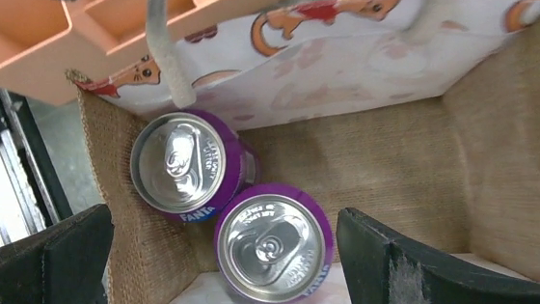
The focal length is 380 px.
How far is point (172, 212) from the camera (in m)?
0.203
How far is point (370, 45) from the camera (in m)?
0.186
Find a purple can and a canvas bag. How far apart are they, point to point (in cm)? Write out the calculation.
Purple can: at (273, 234), depth ≈ 19.0 cm
Canvas bag: at (442, 168), depth ≈ 27.9 cm
Gap in the image plane ≈ 13.7 cm
Depth gap = 27.9 − 19.0 = 8.9 cm
Total distance = √(gap in the image plane² + depth gap²) = √(13.7² + 8.9²) = 16.3 cm
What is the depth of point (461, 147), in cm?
27.1
